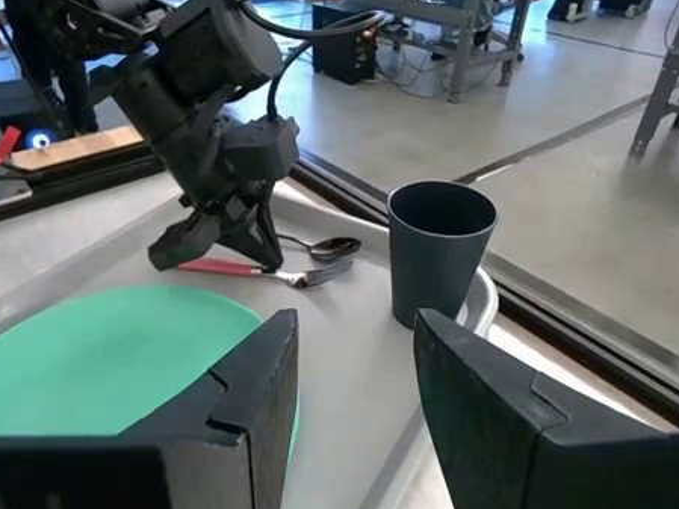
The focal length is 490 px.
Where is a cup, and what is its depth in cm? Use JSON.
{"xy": [442, 215], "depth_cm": 39.7}
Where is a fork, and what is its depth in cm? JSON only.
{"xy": [301, 280], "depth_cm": 45.7}
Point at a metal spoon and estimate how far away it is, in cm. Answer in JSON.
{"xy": [334, 248], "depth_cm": 49.0}
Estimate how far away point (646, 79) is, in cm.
357.5
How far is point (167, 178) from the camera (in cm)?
62.0
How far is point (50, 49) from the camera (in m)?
0.341
